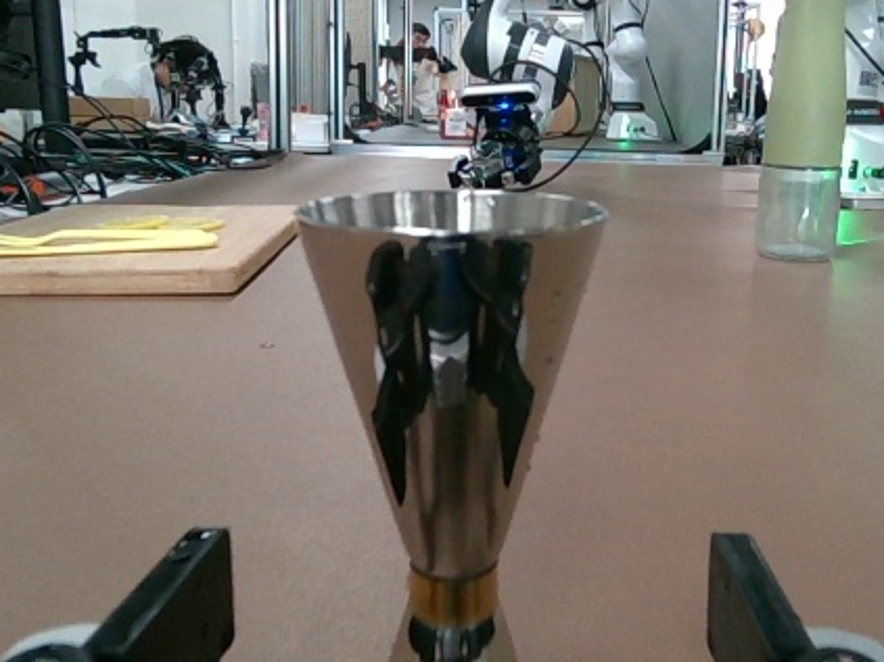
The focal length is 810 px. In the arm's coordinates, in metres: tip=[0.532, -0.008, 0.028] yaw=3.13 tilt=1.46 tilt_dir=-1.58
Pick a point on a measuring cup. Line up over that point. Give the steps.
Measuring cup: at (452, 358)
Spot straight below the gripper: (473, 547)
Error right in the image ≈ -0.001 m
Error up in the image ≈ -0.041 m, ignoring height (the point only appears above the landing spot because of the viewpoint)
Image right, in the arm's axes = (cos(yaw), sin(yaw)) = (cos(3.13), sin(3.13)) = (-1.000, 0.012)
Image up, in the arm's axes = (-sin(yaw), cos(yaw)) = (-0.012, -1.000)
Move = error right * image right + error up * image up = -0.001 * (-1.000, 0.012) + (-0.041) * (-0.012, -1.000) = (0.001, 0.041) m
Target = tip + move = (0.532, -0.008) + (0.001, 0.041) = (0.533, 0.033) m
Length of the move = sqrt(0.001^2 + 0.041^2) = 0.041 m
Lined up already (within 0.02 m)? 0.041 >= 0.02, so no
